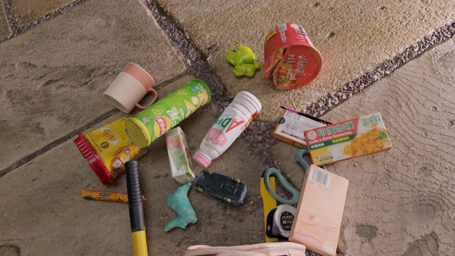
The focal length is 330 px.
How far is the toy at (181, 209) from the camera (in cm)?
68.7
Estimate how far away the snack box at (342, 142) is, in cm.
67.0
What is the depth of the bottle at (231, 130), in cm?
74.7
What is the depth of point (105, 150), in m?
0.69
